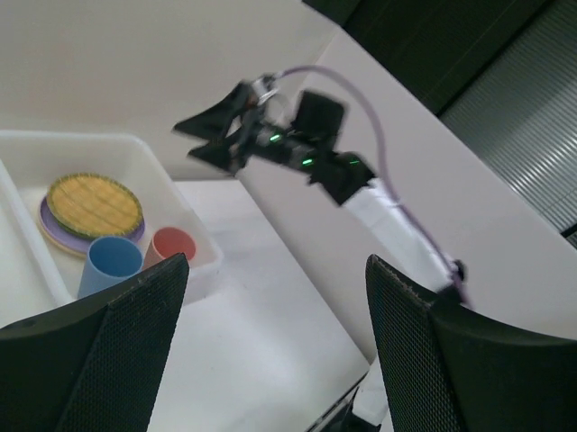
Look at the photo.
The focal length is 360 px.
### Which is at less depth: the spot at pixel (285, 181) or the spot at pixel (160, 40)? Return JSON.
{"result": "spot at pixel (160, 40)"}

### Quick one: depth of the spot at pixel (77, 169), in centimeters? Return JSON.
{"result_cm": 76.4}

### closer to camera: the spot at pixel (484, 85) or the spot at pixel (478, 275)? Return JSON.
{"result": "spot at pixel (478, 275)"}

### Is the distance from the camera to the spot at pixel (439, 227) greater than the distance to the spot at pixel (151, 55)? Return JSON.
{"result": true}

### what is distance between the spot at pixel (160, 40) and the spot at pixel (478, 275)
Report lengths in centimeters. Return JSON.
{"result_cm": 82.2}

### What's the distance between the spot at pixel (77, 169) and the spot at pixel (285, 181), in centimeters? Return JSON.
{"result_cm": 56.6}

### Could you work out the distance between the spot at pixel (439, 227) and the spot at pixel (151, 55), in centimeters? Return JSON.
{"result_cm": 72.0}

